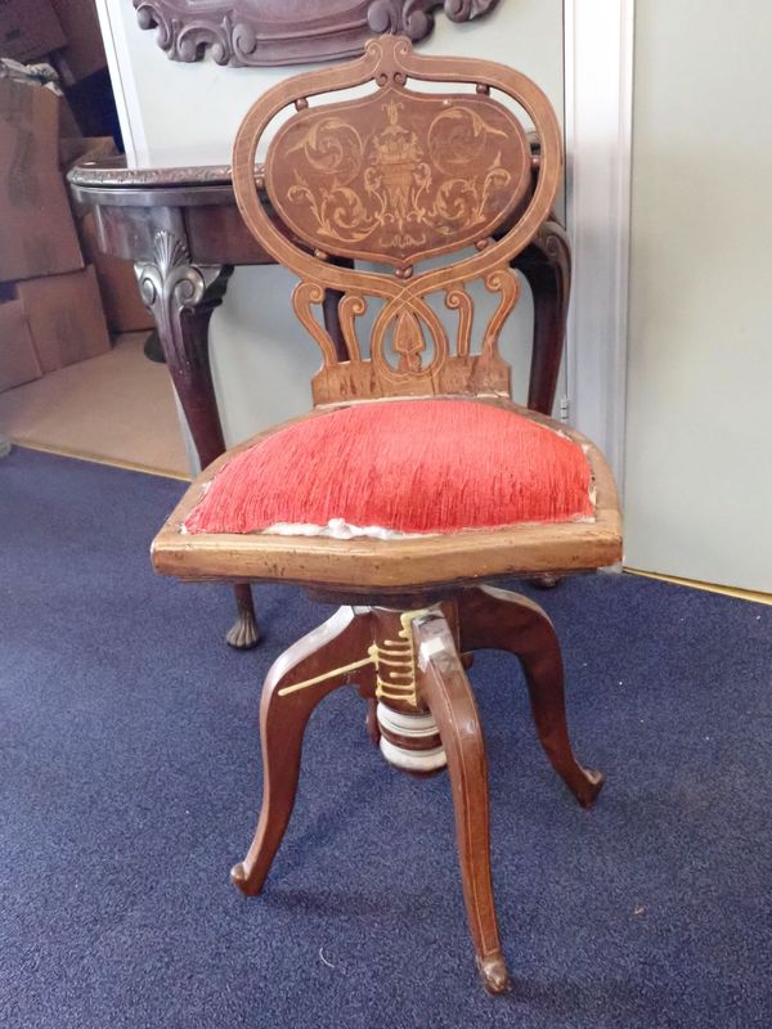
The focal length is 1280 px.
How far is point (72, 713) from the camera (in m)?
1.797
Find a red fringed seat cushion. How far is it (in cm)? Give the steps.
Position in the image: (402, 472)
Opposite edges: (209, 488), (587, 461)
Size in pixels = sqrt((587 - 209)**2 + (488 - 461)**2) = 379 px
True size ~ 37.4 cm
Depth = focal length * true size / size in pixels = 1280 * 37.4 / 379 = 126.3 cm
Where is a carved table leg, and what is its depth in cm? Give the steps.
Position in the image: (191, 362)
Opposite edges: (167, 230), (248, 647)
Size in pixels = sqrt((248 - 167)**2 + (647 - 230)**2) = 425 px
True size ~ 54.2 cm
Depth = focal length * true size / size in pixels = 1280 * 54.2 / 425 = 163.2 cm
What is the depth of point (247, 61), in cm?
193.0
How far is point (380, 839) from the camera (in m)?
1.535
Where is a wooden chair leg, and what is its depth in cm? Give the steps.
Position in the image: (465, 786)
Opposite edges: (436, 616), (498, 992)
Size in pixels = sqrt((498 - 436)**2 + (992 - 616)**2) = 381 px
True size ~ 38.6 cm
Depth = focal length * true size / size in pixels = 1280 * 38.6 / 381 = 129.7 cm
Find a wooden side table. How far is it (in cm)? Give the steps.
Position in the image: (203, 260)
Opposite edges: (103, 248), (559, 360)
Size in pixels = sqrt((559 - 103)**2 + (360 - 248)**2) = 470 px
True size ~ 58.9 cm
Depth = focal length * true size / size in pixels = 1280 * 58.9 / 470 = 160.4 cm
